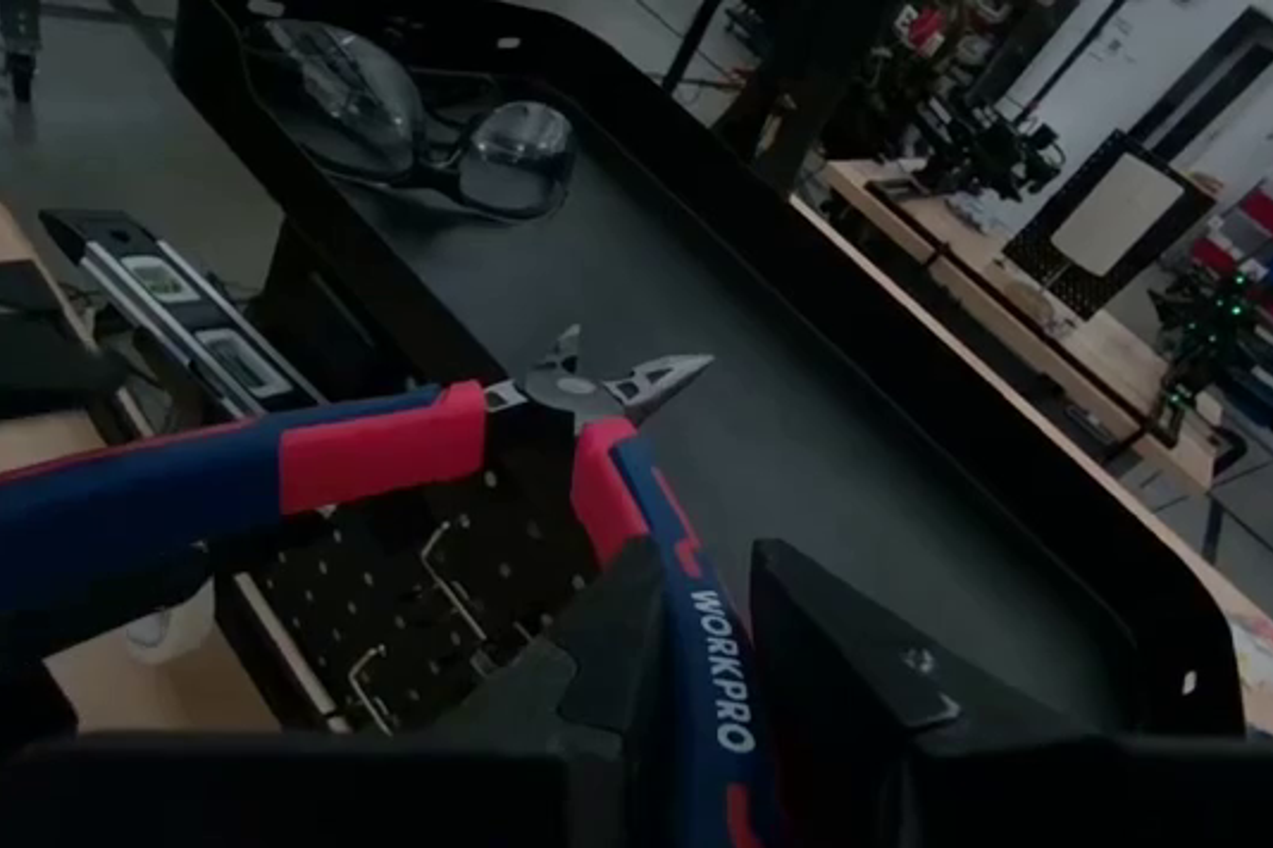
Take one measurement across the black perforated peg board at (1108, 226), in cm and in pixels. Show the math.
Real size ≈ 28.9 cm
Opposite edges: (1064, 183), (1148, 264)
Size in the image = √((1148 - 1064)² + (264 - 183)²) = 117 px
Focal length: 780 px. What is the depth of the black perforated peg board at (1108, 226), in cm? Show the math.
Distance from the camera = focal length × real size / size in the image = 780 × 28.9 / 117 = 192.7 cm
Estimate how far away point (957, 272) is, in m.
2.024
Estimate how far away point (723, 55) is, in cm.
334.9
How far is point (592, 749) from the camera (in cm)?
5.5
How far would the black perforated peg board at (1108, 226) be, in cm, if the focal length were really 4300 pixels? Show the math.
Distance from the camera = focal length × real size / size in the image = 4300 × 28.9 / 117 = 1062.1 cm
